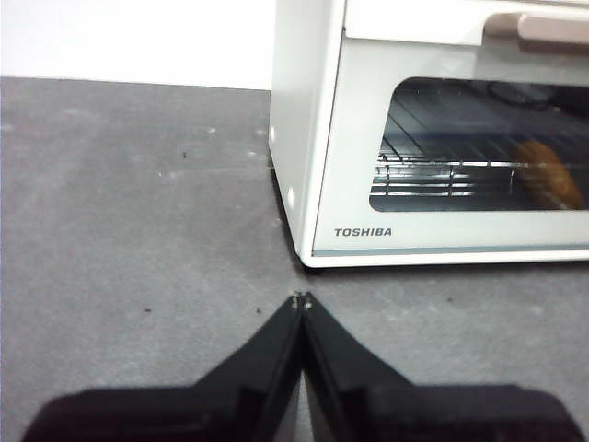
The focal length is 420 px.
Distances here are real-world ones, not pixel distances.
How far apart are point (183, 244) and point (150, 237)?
0.093ft

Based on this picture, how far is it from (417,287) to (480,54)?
168 mm

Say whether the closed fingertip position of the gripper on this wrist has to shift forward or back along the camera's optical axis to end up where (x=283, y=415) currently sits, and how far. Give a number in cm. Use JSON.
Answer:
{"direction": "back", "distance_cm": 3.2}

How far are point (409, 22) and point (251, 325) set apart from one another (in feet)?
0.64

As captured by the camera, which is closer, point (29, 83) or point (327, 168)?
point (327, 168)

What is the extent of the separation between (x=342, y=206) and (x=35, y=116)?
44.9 cm

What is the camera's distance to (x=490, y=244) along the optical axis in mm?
310

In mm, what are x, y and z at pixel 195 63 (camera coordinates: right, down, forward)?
(-168, -250, 666)

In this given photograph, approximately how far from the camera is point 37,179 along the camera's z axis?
39.3 centimetres

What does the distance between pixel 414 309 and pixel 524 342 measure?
73 millimetres

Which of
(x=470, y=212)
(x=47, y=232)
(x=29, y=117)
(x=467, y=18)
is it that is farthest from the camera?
(x=29, y=117)

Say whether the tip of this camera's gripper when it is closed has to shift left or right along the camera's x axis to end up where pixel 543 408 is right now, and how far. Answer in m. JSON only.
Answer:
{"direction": "right", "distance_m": 0.029}

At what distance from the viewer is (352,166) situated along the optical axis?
24.9 cm

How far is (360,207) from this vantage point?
0.27 metres

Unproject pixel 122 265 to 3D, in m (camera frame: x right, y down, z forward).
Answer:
(-0.130, 0.032, 0.305)

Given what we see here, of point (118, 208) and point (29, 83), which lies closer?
point (118, 208)

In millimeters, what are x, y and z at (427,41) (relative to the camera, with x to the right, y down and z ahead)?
(64, -91, 213)

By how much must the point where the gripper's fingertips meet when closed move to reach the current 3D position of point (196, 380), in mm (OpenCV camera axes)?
(-59, 58, 109)

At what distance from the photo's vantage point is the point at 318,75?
22.1 cm

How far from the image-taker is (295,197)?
29.0 centimetres

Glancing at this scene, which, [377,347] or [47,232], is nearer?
[377,347]

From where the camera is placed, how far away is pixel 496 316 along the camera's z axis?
298mm

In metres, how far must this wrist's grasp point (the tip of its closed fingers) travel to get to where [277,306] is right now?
0.17

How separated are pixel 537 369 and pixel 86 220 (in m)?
0.35

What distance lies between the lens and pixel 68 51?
2.054 ft

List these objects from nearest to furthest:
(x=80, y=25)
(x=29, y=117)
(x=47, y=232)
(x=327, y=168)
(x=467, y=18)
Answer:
(x=467, y=18) → (x=327, y=168) → (x=47, y=232) → (x=29, y=117) → (x=80, y=25)

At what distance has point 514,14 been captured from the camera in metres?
0.20
